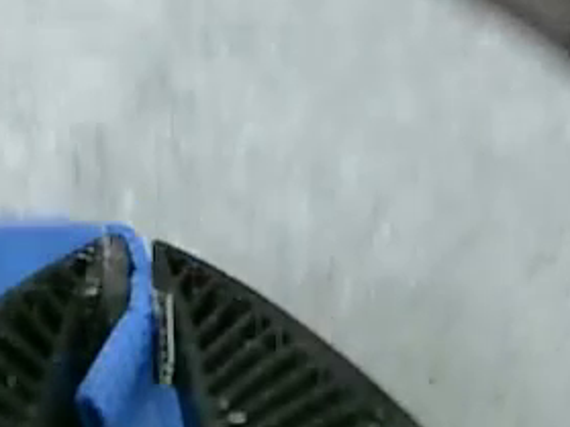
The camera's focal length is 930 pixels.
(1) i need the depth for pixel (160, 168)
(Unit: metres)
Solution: Around 0.412 metres.
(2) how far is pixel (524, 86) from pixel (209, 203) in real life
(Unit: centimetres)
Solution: About 18.1 centimetres, straight-line.
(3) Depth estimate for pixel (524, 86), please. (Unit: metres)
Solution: It's about 0.486 metres away.
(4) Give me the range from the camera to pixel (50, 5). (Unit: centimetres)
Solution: About 42.5 centimetres.
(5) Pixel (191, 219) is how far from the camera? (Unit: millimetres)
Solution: Maybe 408 millimetres.
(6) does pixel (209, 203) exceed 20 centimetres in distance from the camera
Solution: yes
